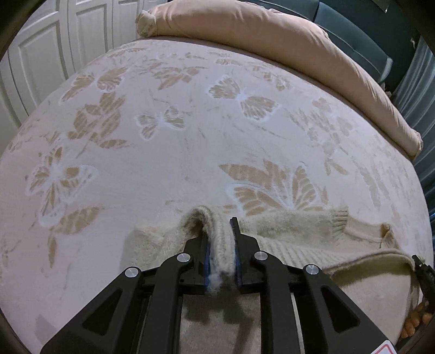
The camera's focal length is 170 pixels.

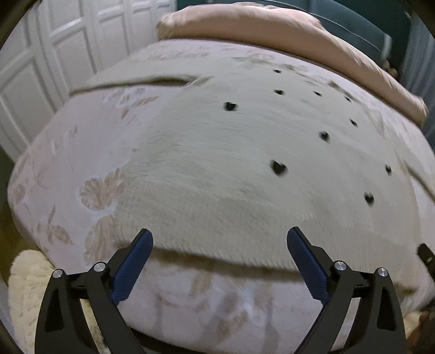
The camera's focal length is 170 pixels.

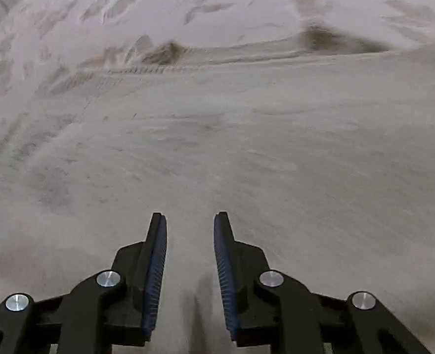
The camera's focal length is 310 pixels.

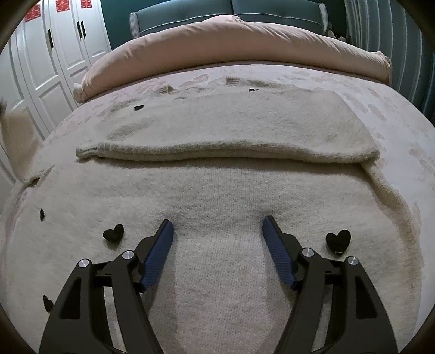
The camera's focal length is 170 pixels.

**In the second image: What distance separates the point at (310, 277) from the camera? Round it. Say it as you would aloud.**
seven centimetres

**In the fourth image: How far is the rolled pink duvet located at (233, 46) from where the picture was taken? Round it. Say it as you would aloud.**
forty-seven centimetres

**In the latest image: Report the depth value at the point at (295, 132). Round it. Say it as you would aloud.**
seventeen centimetres

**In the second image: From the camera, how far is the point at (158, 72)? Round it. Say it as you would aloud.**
thirty-six centimetres

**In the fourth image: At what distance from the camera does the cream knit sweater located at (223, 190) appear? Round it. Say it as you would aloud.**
thirteen centimetres

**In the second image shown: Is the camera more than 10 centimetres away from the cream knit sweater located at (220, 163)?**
yes

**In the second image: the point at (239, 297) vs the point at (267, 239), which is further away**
the point at (267, 239)

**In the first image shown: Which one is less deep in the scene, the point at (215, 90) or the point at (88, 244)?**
the point at (88, 244)

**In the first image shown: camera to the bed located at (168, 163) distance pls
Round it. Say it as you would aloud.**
sixteen centimetres

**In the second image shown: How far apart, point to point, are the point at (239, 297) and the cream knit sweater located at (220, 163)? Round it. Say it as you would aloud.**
fourteen centimetres

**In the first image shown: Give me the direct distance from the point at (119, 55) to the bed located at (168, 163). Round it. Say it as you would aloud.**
thirty-nine centimetres

